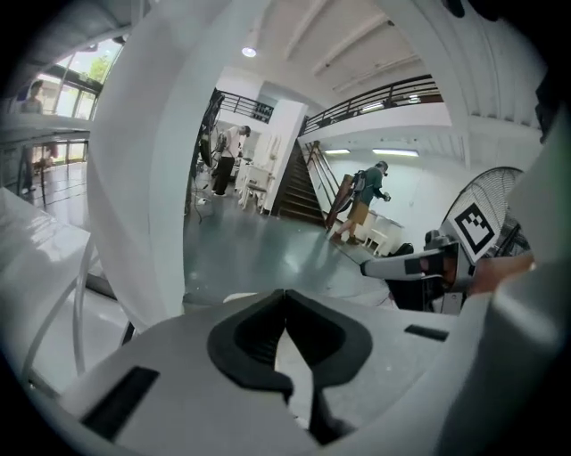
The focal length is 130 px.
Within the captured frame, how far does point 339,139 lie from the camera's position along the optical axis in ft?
11.01

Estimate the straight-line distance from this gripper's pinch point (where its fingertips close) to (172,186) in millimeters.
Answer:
425

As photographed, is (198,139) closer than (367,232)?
Yes

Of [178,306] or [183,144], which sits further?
[178,306]

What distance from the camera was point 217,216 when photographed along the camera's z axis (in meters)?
1.61

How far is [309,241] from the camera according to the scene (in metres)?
1.89

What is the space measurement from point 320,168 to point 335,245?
2.67 metres

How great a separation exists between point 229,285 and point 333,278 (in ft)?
3.08

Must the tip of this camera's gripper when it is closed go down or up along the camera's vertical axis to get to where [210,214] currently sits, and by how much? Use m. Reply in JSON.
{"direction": "up", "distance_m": 0.210}

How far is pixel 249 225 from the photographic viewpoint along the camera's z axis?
1.71 meters

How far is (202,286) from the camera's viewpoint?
2.214 feet

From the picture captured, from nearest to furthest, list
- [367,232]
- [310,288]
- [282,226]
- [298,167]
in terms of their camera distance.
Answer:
1. [310,288]
2. [282,226]
3. [367,232]
4. [298,167]

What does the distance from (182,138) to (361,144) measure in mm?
4619

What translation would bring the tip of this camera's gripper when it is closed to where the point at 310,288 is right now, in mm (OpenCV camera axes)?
(203, 436, 884)

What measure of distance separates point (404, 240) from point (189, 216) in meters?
4.03

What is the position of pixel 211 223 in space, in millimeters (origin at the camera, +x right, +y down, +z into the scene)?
(-822, -36, 1423)

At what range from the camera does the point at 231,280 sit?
81.1 cm

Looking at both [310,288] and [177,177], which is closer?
[177,177]

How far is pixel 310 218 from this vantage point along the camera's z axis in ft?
9.58

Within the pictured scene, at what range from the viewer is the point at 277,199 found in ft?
7.82

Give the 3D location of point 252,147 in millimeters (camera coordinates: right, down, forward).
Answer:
(-1295, -3291, 5045)

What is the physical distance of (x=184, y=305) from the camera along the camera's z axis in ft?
1.79

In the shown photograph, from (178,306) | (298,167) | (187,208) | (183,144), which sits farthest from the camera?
(298,167)

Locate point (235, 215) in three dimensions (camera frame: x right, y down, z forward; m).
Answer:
(-0.703, -0.164, 1.895)

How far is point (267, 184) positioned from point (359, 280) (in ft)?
6.93

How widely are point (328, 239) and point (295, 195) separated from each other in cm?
135.7

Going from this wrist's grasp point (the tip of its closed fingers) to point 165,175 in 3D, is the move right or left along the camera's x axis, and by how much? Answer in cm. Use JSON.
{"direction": "left", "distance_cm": 30.2}
